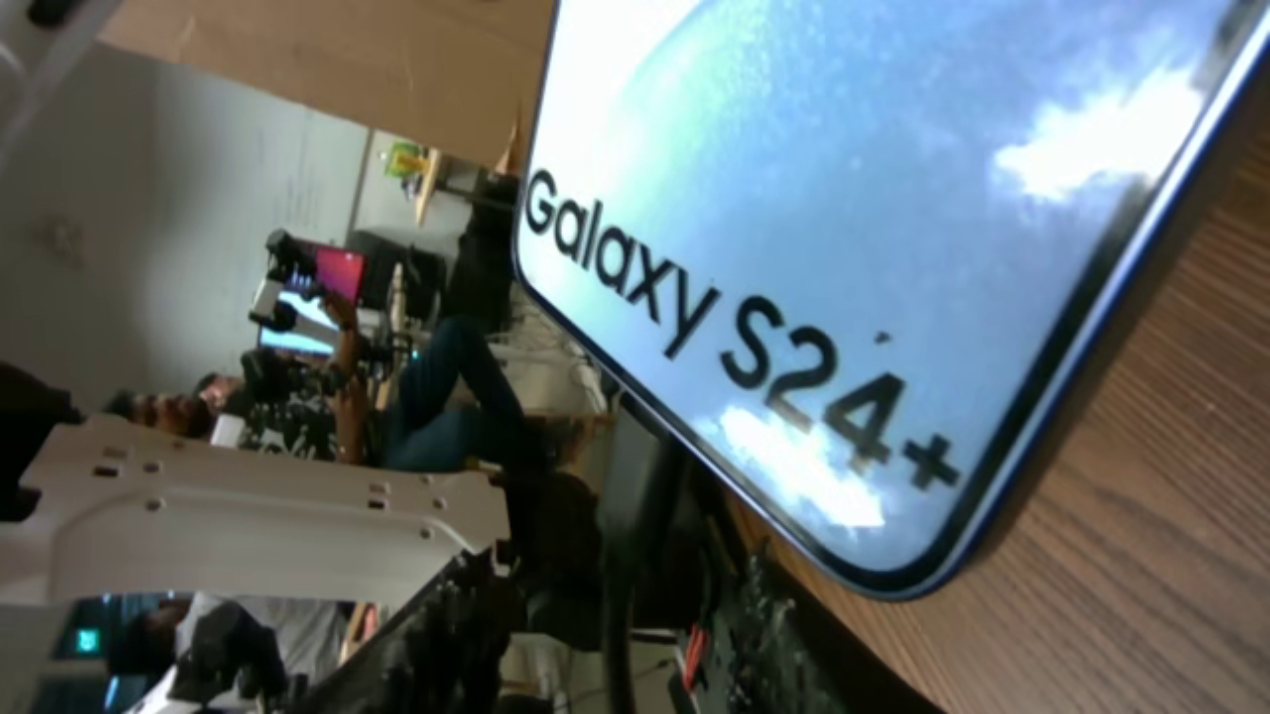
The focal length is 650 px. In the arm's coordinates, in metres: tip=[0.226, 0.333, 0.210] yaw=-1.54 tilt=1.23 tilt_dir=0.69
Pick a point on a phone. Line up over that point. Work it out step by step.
Phone: pixel (866, 195)
Where the gripper would land: (1258, 619)
Offset right in the picture ≈ 0.064 m (measured parallel to the ground, though from here the point appears left of the landing spot)
Offset up in the picture ≈ 0.023 m
Picture right, in the arm's axes = (cos(yaw), sin(yaw)) = (cos(-1.54), sin(-1.54)) = (0.031, -1.000)
Picture up, in the arm's axes = (-sin(yaw), cos(yaw)) = (1.000, 0.031)
Move = offset right * picture right + offset up * picture up = 0.064 * (0.031, -1.000) + 0.023 * (1.000, 0.031) = (0.025, -0.063) m
Goal = tip + move = (0.226, 0.333) + (0.025, -0.063) = (0.251, 0.270) m
Distance to move = sqrt(0.025^2 + (-0.063)^2) = 0.068 m
Lined up already (within 0.02 m)? 0.068 >= 0.02, so no
